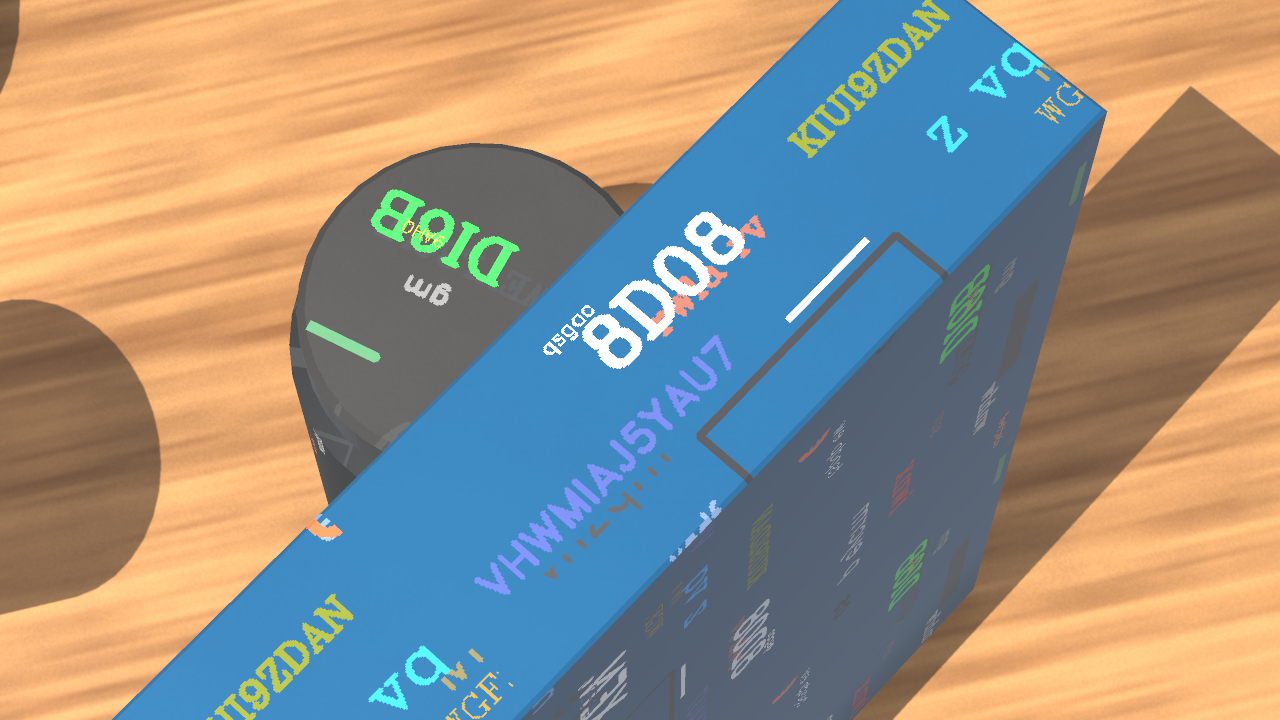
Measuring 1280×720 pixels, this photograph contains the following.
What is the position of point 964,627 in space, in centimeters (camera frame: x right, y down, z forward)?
(8.0, 6.6, 82.6)

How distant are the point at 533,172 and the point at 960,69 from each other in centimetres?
17.6

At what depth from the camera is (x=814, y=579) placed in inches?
25.87

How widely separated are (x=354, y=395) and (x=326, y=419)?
0.018m

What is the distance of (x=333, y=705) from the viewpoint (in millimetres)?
540

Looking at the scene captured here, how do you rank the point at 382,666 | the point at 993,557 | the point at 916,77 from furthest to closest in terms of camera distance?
the point at 993,557 → the point at 916,77 → the point at 382,666

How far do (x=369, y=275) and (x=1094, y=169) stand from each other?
0.756 ft

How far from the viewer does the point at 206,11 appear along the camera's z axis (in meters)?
0.892

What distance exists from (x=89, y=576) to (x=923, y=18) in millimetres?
330

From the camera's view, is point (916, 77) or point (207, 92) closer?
point (916, 77)

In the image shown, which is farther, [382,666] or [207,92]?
[207,92]

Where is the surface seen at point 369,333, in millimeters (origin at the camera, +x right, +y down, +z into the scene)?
(-59, -6, 725)

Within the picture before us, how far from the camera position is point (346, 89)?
883 millimetres

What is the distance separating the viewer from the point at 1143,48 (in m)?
0.886

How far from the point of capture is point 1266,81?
882 mm

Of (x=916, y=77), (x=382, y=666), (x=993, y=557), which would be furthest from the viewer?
(x=993, y=557)

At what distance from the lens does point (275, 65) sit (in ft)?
2.906

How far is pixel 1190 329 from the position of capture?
856 millimetres

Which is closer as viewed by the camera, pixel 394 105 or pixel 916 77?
pixel 916 77

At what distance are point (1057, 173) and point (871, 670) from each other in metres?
0.233

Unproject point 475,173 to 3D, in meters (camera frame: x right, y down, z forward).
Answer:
(-0.037, -0.041, 0.740)

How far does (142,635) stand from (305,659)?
0.959 ft

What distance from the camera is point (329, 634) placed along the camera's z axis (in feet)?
1.787
